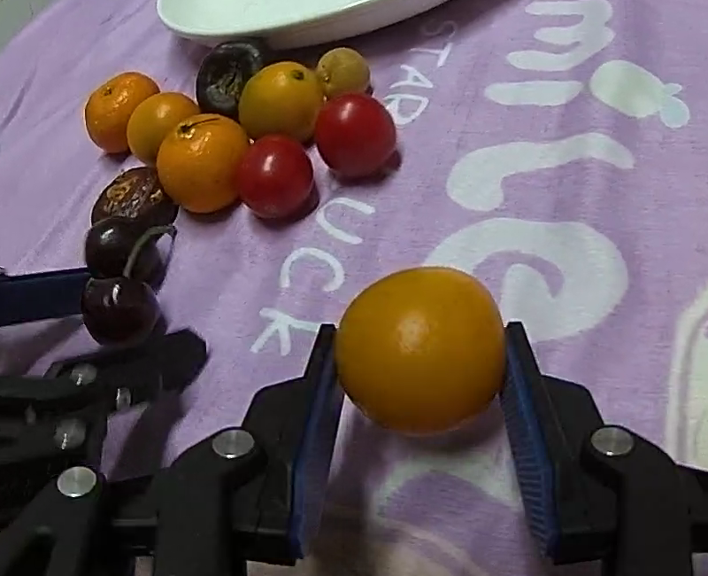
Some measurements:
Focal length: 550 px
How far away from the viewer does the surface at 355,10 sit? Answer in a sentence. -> From the viewpoint of this photo, the surface at 355,10 is 8.7 inches away.
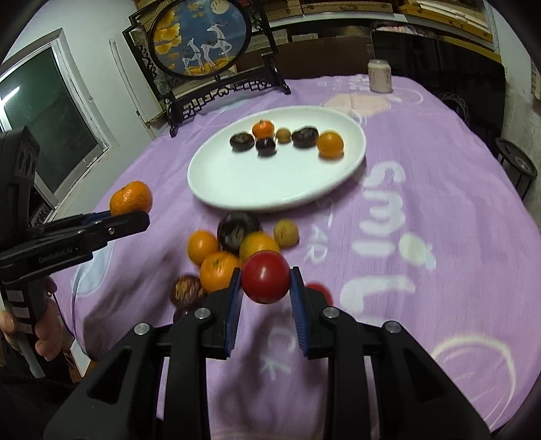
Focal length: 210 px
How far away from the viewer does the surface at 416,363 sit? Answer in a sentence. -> From the viewpoint of this photo, the surface at 416,363 is 1.7 inches away.
